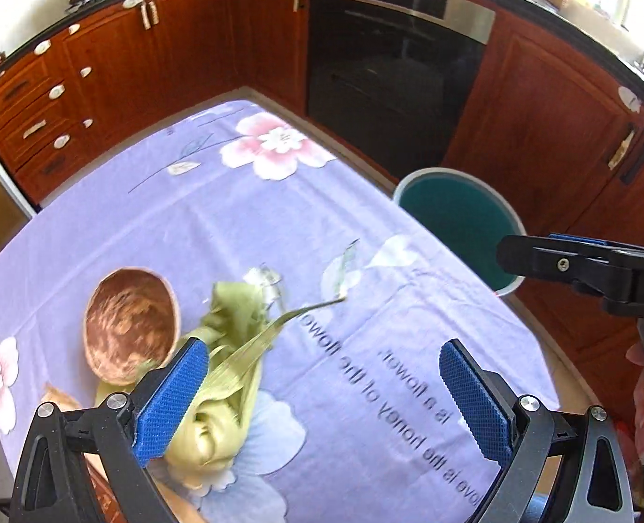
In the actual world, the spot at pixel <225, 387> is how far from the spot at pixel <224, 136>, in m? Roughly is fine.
0.34 m
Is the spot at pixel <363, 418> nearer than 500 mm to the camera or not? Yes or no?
yes
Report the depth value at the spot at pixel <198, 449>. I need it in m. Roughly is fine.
0.14 m
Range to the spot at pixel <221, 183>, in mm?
322 mm
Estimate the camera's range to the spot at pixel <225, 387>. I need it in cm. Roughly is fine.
18 cm
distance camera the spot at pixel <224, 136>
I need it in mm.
375 mm
